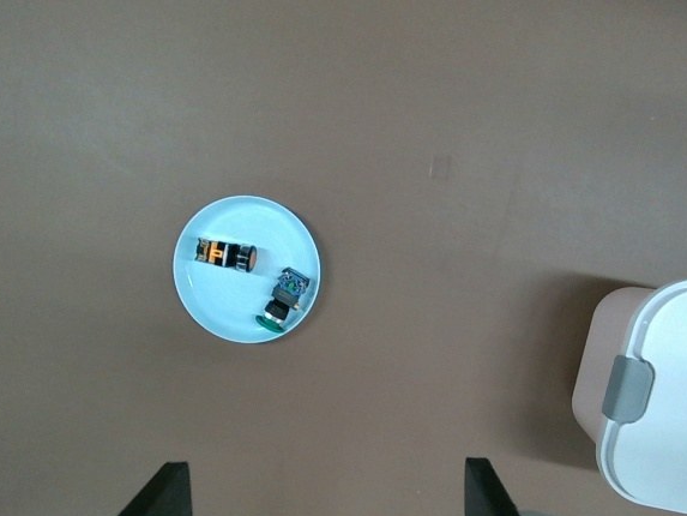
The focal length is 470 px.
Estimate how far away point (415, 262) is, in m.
0.594
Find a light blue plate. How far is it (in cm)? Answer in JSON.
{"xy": [230, 310], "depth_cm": 60.6}
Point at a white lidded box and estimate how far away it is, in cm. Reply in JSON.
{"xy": [680, 396], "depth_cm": 44.9}
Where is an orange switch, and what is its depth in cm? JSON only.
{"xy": [226, 253], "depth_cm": 56.3}
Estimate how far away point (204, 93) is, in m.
0.571
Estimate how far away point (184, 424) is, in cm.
63.0
